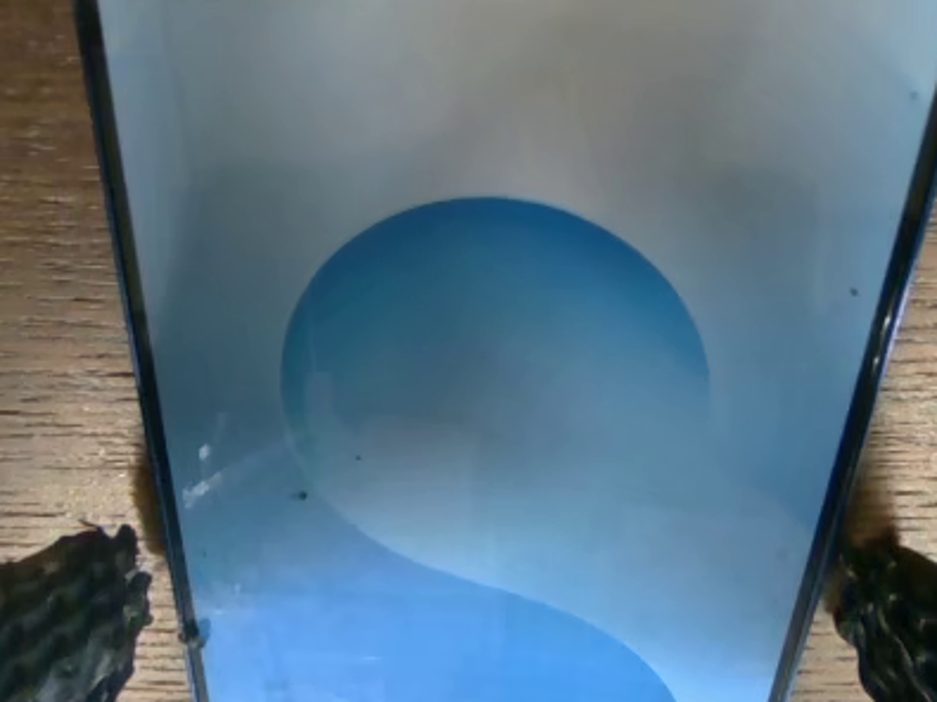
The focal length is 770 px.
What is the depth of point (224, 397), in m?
0.09
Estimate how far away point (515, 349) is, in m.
0.08
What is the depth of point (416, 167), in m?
0.07
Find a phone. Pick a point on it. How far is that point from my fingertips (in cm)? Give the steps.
Where the fingertips would meet: at (501, 580), depth ~ 9.5 cm
Phone: at (525, 119), depth ~ 7.2 cm
Forward = object depth - fingertip depth = 7.2 - 9.5 = -2.3 cm
Right of the fingertips ~ 0.2 cm
Down from the fingertips ~ -5.1 cm
Distance = sqrt(forward**2 + right**2 + down**2) = sqrt((-2.3)**2 + 0.2**2 + (-5.1)**2) = 5.6 cm
